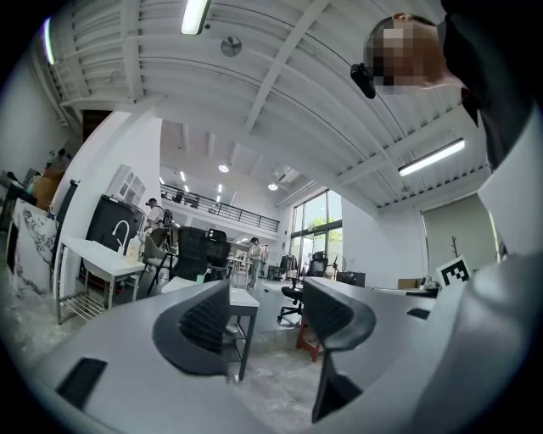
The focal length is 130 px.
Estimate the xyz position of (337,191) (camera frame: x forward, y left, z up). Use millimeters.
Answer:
(2349, -1382, 529)

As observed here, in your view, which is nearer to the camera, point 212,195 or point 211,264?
point 211,264

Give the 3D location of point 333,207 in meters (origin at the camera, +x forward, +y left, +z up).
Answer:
(4.844, -2.666, 0.419)

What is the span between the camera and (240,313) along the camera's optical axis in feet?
2.599

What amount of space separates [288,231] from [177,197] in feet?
20.450

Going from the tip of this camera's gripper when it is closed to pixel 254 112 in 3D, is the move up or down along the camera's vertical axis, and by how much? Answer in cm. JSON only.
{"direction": "up", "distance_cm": 133.9}

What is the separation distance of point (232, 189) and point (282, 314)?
6408mm

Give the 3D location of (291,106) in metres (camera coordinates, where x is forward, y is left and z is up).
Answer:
(1.284, -0.292, 1.386)

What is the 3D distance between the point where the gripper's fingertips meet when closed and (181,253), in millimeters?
1560

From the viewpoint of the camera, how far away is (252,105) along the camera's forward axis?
132.1 cm

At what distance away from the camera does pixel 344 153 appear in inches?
69.01

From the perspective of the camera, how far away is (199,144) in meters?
5.476

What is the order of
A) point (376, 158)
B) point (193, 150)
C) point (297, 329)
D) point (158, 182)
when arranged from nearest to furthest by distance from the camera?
point (297, 329), point (376, 158), point (158, 182), point (193, 150)

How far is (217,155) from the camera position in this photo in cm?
615.6

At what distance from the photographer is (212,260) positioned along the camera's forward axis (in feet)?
5.859

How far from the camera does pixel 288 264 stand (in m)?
5.749

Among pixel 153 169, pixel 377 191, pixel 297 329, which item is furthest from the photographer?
pixel 153 169

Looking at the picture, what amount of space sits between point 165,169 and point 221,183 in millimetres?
3374

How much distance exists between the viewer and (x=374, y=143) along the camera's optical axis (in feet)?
4.681

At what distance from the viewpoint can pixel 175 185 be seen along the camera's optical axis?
6.107 m

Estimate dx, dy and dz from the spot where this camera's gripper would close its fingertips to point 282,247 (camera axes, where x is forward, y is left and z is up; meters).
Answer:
(6.576, -0.788, -1.570)

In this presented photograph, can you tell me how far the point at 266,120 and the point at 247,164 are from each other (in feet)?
16.888

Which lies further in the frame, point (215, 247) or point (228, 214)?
point (228, 214)

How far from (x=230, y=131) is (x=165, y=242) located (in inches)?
95.67

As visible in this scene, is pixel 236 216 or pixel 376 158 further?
pixel 236 216

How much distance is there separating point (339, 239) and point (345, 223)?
2.188 feet

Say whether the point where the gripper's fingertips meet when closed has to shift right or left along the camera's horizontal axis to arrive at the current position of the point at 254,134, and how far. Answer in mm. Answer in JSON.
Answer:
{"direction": "left", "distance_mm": 203}
